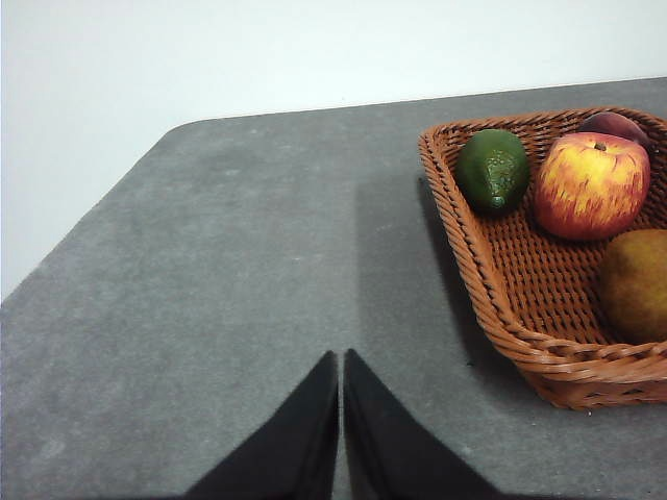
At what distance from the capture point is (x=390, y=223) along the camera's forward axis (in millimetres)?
405

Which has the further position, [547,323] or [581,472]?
[547,323]

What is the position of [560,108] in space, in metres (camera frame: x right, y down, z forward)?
(0.279, -0.181, 0.607)

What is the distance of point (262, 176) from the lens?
0.515 m

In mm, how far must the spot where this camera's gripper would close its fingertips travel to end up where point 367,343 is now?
167

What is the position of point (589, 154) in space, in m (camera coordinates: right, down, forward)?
(0.157, -0.061, 0.302)

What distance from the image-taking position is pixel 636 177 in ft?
0.974

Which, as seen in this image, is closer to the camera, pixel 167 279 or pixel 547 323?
pixel 547 323

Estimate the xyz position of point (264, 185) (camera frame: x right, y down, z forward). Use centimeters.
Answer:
(-8.0, -6.8, 49.3)

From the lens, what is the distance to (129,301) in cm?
34.6

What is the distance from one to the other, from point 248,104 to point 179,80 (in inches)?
3.94

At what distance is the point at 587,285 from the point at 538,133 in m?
0.167

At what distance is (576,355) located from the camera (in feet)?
0.628

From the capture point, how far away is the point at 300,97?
2.257 feet

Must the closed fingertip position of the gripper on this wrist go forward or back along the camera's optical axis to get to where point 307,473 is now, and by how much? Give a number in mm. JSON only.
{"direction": "back", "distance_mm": 45}

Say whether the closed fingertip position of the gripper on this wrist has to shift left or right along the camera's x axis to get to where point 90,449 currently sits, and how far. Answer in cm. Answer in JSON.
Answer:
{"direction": "left", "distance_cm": 12.9}

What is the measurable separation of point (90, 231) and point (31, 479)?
0.858 feet

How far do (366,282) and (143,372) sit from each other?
155mm

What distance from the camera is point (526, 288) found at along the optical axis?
0.303 m

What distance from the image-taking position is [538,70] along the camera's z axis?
675mm

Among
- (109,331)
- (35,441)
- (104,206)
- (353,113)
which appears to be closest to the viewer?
(35,441)

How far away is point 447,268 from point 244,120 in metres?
0.470

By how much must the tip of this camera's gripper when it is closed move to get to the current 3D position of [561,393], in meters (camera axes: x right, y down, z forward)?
(0.102, 0.037, 0.099)

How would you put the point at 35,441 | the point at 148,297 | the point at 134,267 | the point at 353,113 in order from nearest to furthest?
1. the point at 35,441
2. the point at 148,297
3. the point at 134,267
4. the point at 353,113

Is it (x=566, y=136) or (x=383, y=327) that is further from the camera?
(x=566, y=136)

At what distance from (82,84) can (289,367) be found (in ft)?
2.003

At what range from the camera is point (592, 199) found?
0.300m
